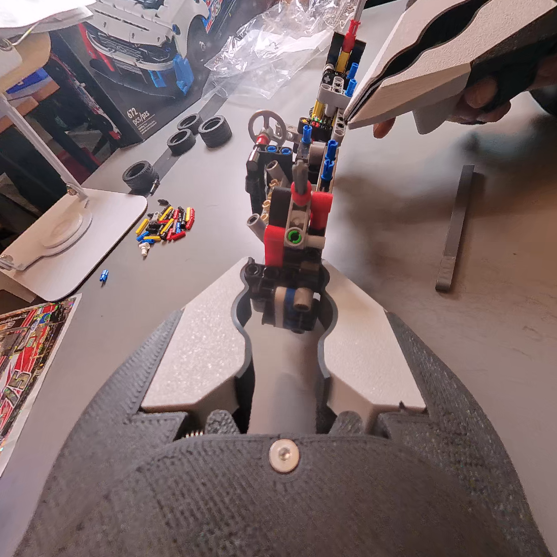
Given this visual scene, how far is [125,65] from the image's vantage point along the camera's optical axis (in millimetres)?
410

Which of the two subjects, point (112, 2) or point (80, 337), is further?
point (112, 2)

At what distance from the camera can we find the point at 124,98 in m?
0.427

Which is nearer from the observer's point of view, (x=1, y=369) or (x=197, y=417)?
(x=197, y=417)

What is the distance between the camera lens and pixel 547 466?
4.16 inches

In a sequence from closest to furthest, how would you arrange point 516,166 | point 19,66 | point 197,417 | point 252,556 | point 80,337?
1. point 252,556
2. point 197,417
3. point 516,166
4. point 80,337
5. point 19,66

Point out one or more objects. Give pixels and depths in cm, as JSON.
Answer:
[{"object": "sticker sheet", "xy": [13, 357], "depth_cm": 26.2}, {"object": "grey steering wheel", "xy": [268, 127], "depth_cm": 16.0}, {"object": "plastic bag", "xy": [278, 44], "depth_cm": 43.0}, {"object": "dark flat bar", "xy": [454, 228], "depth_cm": 17.7}, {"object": "long Technic chassis", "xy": [297, 212], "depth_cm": 9.9}]

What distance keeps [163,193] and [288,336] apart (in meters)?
0.281

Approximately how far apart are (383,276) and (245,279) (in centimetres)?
11.4

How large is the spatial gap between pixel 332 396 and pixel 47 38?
0.460m

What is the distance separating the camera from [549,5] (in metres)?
0.120

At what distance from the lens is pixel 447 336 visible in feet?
0.480

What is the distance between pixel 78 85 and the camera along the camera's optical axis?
408 mm

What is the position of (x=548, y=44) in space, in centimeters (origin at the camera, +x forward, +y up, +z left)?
(12.2, 11.5, -13.4)

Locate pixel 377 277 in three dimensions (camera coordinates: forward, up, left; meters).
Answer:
(0.182, 0.000, -0.074)

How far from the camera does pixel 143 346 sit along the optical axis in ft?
0.261

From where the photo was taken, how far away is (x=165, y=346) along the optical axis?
8.0 centimetres

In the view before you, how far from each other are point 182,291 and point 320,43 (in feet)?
1.417
